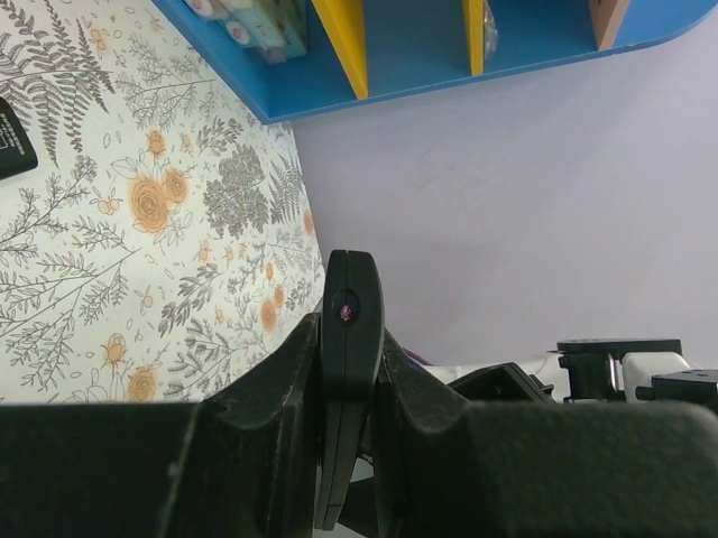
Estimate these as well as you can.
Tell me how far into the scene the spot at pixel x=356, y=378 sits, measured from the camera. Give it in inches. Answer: About 3.5 in.
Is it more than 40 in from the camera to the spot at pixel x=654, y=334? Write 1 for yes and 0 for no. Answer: 0
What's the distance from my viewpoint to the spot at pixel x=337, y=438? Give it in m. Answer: It's about 0.101 m away.
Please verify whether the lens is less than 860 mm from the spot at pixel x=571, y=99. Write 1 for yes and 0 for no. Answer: 1
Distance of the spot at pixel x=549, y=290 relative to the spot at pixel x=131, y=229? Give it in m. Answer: Around 0.663 m, point to point.
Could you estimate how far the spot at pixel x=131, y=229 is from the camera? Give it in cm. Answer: I'd estimate 32.7 cm.
